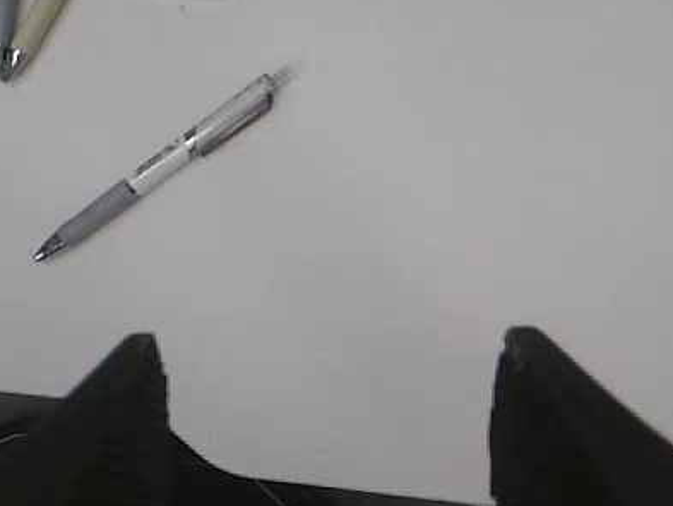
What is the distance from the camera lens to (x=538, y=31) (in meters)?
0.399

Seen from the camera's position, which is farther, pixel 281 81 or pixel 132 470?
pixel 281 81

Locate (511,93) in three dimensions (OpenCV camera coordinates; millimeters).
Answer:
(83, -76, 397)

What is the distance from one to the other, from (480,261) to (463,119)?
0.223 feet

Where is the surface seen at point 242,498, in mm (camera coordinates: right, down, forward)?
(-116, 299, 1069)

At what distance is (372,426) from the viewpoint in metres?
0.385

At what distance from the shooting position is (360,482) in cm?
38.4

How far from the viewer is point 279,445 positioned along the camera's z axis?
386mm

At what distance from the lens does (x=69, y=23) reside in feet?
1.354

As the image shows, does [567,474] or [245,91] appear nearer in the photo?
[567,474]

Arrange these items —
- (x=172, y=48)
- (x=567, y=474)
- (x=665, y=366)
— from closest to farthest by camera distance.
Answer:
1. (x=567, y=474)
2. (x=665, y=366)
3. (x=172, y=48)

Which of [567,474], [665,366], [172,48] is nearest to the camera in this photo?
[567,474]

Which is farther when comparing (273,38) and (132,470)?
(273,38)

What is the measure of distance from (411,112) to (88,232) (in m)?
0.163

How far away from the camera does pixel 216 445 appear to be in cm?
38.8

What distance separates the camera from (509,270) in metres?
0.388

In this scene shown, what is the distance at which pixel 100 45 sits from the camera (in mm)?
411

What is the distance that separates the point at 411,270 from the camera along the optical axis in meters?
0.391

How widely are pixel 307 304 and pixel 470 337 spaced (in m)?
0.075

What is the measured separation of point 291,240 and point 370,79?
3.42 inches

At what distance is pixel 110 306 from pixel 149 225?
41mm

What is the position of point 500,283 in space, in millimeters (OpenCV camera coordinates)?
(75, 14, 388)

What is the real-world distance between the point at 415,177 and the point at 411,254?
0.120ft
